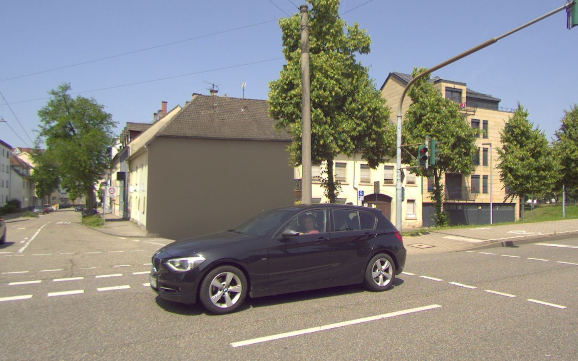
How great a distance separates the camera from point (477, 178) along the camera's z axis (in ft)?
123

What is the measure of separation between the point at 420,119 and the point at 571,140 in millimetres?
13912

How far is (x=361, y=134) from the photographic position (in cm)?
1990

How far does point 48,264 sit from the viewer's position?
9.86m

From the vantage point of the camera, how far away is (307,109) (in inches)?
631

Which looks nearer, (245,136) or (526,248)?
(526,248)

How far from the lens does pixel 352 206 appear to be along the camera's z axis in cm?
3187

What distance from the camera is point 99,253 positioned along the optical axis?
12576 millimetres

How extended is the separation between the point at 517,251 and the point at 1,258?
1476cm

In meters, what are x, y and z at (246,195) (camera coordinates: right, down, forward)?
(-3.18, 1.07, 28.55)

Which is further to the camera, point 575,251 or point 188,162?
point 188,162

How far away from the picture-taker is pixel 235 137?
28.3 metres

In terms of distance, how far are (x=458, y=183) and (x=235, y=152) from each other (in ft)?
72.9

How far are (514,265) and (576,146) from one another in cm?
2326

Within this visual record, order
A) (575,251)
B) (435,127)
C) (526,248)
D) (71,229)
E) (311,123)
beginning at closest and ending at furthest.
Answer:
(575,251)
(526,248)
(311,123)
(435,127)
(71,229)

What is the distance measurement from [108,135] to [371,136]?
3455cm

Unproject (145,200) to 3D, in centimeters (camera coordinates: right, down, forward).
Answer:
(-1183, 160, 3151)

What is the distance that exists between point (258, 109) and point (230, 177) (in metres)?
8.12

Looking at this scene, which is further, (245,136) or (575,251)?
(245,136)

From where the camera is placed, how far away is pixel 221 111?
31686mm

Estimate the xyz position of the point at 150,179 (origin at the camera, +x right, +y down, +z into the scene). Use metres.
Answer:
(-10.36, -0.04, 28.75)

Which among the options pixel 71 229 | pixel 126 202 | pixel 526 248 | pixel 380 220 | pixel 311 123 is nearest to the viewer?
pixel 380 220

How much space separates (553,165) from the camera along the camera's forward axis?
78.9 ft
